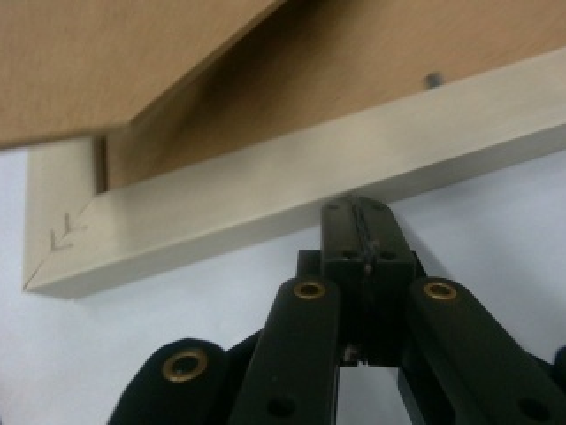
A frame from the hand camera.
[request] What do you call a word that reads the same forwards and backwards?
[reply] A palindrome
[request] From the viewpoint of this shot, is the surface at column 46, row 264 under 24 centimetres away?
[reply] yes
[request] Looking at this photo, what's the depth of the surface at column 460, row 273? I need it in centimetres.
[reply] 12.9
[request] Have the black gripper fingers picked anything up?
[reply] No, nothing appears to be held between them; their tips are right by the outer edge of the pale frame.
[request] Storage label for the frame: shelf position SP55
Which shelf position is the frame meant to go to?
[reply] The frame should go to shelf position SP55.
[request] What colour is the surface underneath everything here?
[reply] White, slightly bluish
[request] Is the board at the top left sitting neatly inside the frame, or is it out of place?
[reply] It is out of place, lying askew and overlapping the frame's edge.
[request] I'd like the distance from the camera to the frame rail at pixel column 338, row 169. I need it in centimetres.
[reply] 12.1
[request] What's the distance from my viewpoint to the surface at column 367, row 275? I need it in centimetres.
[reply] 7.7
